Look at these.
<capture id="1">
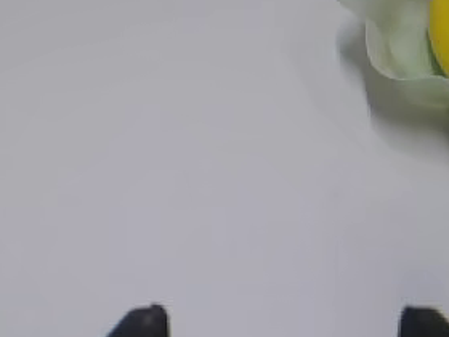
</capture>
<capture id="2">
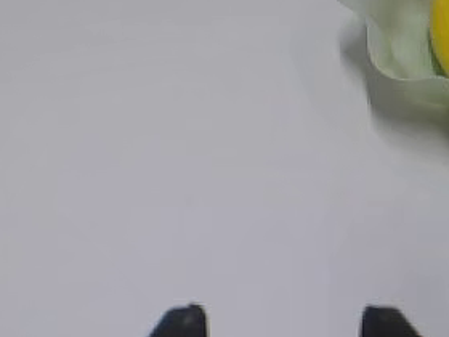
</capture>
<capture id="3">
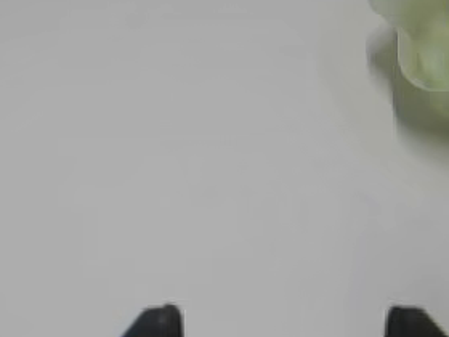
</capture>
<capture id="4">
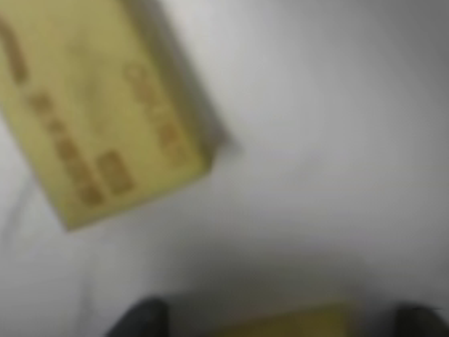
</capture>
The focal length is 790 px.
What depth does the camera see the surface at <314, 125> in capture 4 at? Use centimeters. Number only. 10.9
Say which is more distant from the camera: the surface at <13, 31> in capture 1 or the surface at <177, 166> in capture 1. surface at <13, 31> in capture 1
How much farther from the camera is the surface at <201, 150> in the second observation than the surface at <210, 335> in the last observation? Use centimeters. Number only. 36.7
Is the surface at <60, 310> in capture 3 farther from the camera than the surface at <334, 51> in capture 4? Yes.
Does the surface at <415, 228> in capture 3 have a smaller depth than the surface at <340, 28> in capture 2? Yes.
